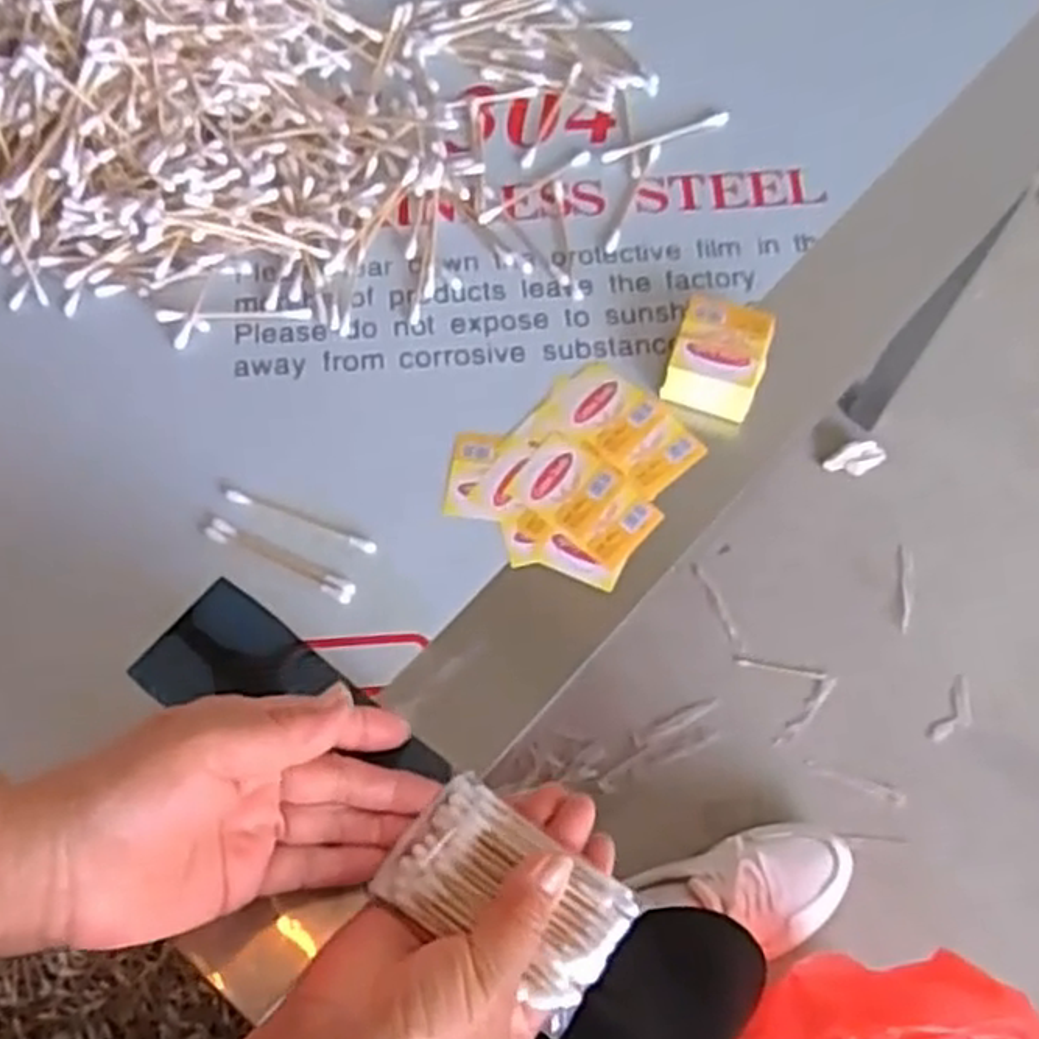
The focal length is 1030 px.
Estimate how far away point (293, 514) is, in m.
0.463
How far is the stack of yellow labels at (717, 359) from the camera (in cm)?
48.4
